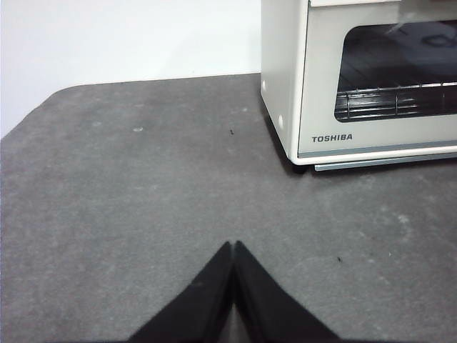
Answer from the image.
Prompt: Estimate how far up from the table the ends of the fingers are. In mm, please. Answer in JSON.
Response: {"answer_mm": 123}

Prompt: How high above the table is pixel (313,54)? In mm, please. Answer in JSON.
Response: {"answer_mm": 140}

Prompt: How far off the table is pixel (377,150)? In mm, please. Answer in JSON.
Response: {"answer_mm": 34}

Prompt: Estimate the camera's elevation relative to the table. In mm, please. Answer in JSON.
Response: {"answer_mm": 216}

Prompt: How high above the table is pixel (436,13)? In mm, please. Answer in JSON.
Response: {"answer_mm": 167}

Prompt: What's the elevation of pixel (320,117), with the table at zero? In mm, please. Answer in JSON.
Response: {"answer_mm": 78}

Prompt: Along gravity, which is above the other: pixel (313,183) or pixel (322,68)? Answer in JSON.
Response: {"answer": "pixel (322,68)"}

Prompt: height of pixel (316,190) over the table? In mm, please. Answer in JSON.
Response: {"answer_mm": 0}

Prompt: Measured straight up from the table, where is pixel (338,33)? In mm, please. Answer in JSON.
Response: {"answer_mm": 156}

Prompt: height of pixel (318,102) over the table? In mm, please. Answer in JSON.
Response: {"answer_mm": 94}

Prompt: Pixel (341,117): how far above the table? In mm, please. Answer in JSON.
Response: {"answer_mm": 76}

